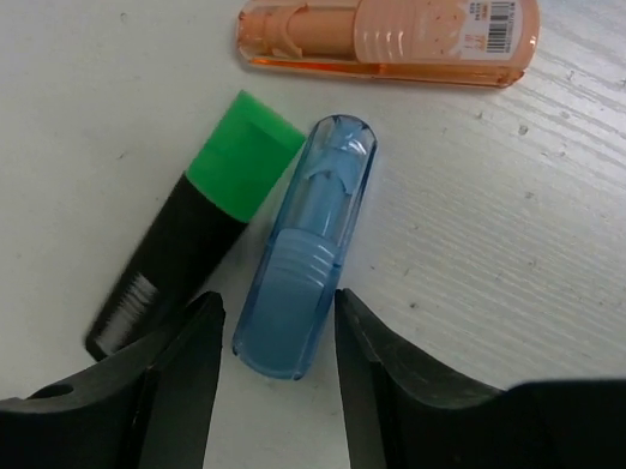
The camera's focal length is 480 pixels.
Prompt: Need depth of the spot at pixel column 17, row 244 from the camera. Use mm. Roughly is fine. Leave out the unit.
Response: 172

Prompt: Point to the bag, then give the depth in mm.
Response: Not in frame.

